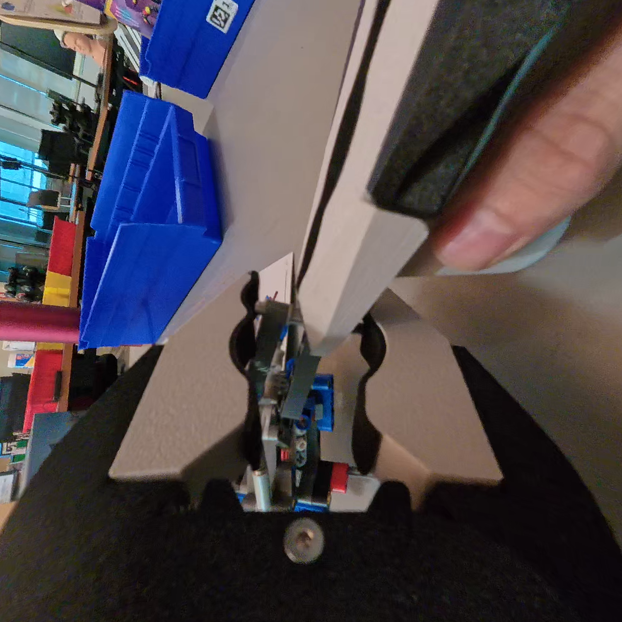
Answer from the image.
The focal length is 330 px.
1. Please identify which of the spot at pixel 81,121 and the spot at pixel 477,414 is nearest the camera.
the spot at pixel 477,414
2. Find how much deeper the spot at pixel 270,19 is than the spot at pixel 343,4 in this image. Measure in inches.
~4 inches
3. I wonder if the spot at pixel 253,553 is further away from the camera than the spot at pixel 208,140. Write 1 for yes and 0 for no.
0
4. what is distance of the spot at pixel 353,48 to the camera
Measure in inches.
~4 inches
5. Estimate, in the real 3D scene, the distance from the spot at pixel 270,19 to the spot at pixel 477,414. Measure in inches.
~17 inches
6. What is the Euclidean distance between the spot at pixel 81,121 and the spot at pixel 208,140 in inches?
~122 inches
